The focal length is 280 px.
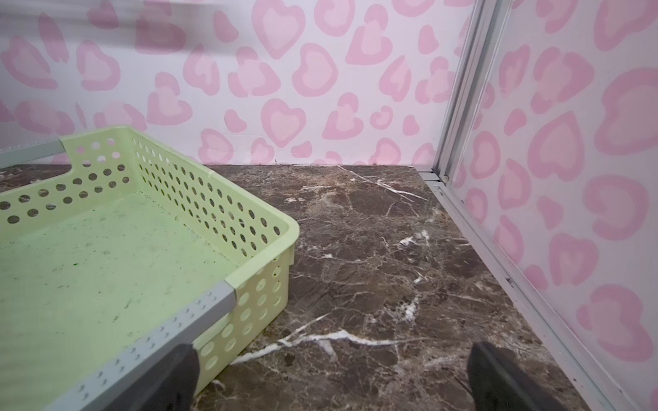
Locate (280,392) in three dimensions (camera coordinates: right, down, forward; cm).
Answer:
(-3.3, 12.0, 19.5)

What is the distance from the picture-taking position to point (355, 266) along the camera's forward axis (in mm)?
292

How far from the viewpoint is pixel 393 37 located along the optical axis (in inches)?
16.53

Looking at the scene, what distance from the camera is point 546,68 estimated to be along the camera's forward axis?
0.335 metres

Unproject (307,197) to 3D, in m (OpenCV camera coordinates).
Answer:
(-0.030, -0.011, 0.389)

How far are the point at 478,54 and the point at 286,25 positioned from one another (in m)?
0.285

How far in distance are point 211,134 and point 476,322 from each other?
442mm

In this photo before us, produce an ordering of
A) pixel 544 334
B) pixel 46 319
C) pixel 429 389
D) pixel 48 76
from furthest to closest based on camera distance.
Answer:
pixel 48 76, pixel 544 334, pixel 46 319, pixel 429 389

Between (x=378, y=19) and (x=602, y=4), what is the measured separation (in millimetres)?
249

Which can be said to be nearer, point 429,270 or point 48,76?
point 429,270

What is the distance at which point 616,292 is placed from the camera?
0.881ft

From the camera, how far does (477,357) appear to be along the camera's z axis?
0.089m

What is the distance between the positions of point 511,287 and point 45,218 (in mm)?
496

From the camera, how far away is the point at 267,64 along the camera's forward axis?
421 millimetres

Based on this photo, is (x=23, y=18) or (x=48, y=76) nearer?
(x=23, y=18)

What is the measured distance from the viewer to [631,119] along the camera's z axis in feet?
0.837

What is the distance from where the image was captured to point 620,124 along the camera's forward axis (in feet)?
0.864

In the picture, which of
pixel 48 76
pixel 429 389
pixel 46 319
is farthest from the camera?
pixel 48 76

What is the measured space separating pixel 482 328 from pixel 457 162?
327 mm

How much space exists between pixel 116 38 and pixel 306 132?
11.46 inches

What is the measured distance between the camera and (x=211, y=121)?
0.454m

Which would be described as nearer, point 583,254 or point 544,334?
point 544,334

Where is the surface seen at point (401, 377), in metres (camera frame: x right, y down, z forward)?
(0.053, 0.118, 0.207)
